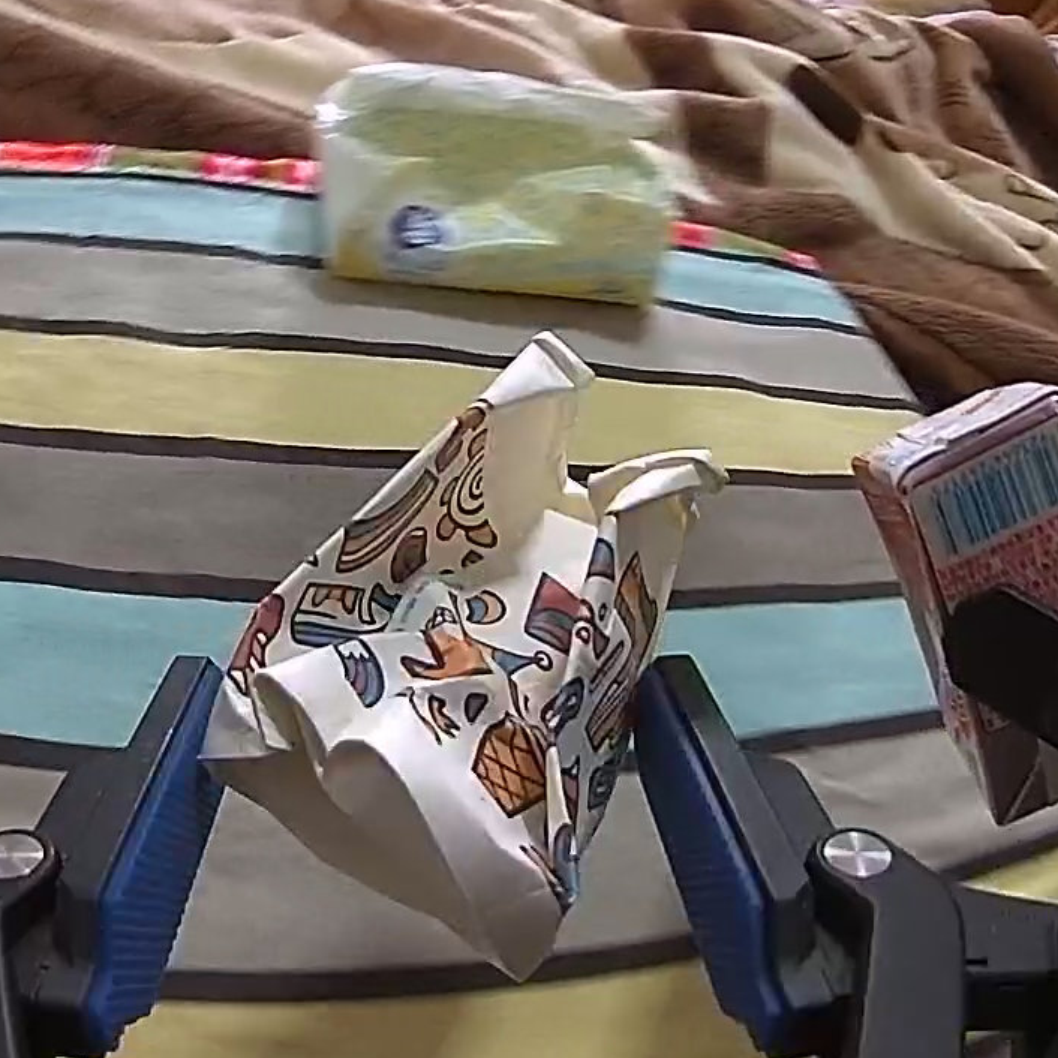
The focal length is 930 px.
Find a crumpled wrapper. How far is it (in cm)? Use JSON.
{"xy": [465, 676], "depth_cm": 10.0}
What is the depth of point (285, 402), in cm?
28.7
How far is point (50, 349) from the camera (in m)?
0.279
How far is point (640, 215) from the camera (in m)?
0.347
